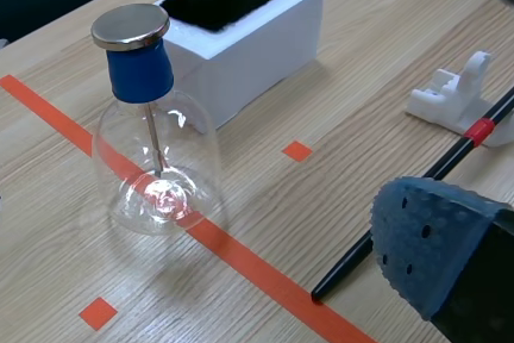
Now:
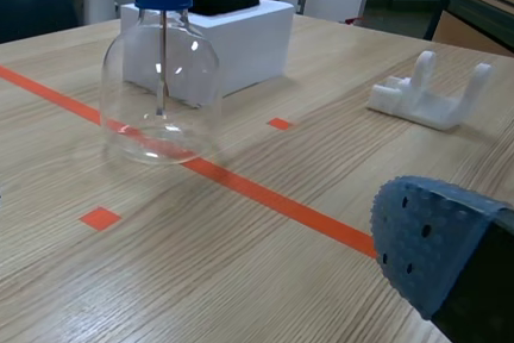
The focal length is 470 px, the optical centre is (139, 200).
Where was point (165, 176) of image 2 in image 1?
[164, 248]
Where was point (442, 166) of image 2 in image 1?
hidden
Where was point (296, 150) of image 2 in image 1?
[309, 196]
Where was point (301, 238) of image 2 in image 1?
[289, 337]
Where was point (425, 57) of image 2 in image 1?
[476, 62]
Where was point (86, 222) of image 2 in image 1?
[85, 318]
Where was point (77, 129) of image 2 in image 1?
[86, 177]
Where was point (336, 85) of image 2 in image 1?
[376, 71]
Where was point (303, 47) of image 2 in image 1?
[350, 0]
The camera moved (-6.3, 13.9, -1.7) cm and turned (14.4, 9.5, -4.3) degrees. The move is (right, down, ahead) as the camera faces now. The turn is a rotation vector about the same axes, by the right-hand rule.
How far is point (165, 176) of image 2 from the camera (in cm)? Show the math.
In image 1: (164, 248)
Lens distortion: small
Corrected for the turn = (164, 248) rotated by (-14.4, -9.5, 4.3) degrees = (76, 373)
Disparity in y = 373 - 176 = 197 px
Pixels from centre = 373 - 200 = 173 px
Depth = (focal length × move down - pixels from centre × move ahead) / disparity = (470 × 13.9 - 173 × (-1.7)) / 197 = (6533 - (-294.1)) / 197 = 6827.1 / 197 = 34.7 cm
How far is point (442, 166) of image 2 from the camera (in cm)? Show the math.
In image 1: hidden, so can't triangulate
Depth ≈ 36.9 cm
